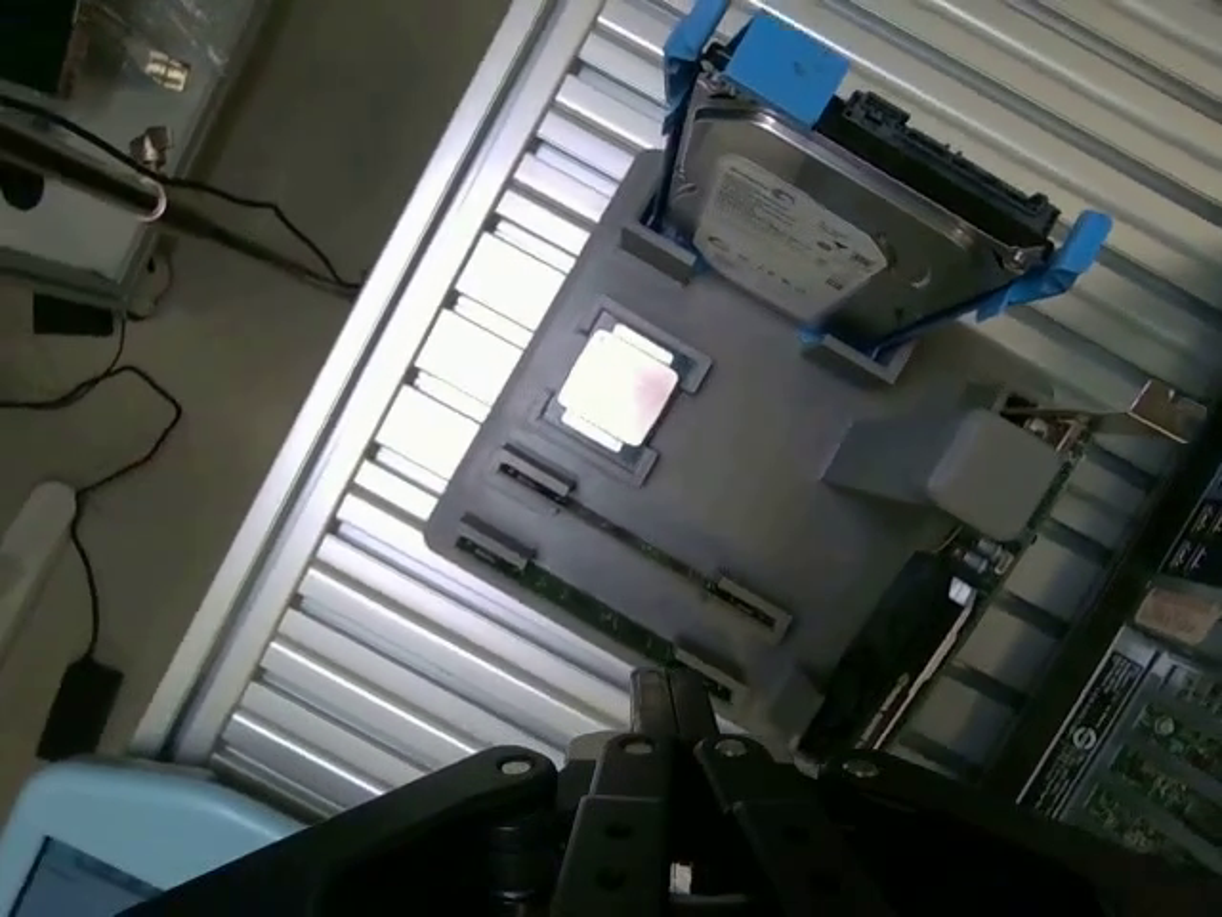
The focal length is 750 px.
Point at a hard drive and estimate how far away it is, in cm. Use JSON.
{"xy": [854, 224], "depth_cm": 21.3}
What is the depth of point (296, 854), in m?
0.081
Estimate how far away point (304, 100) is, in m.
1.145
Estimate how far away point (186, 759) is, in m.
0.354
